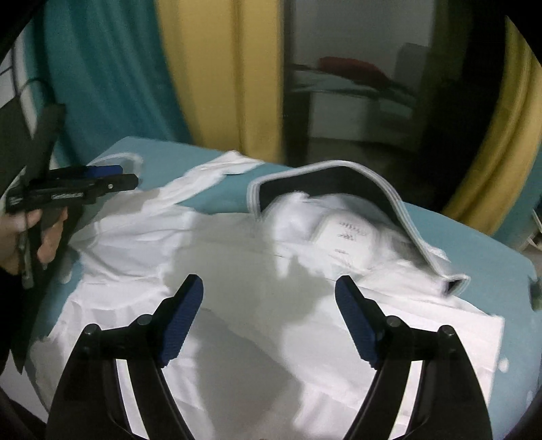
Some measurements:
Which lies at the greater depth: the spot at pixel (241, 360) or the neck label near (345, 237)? The farther one is the neck label near (345, 237).
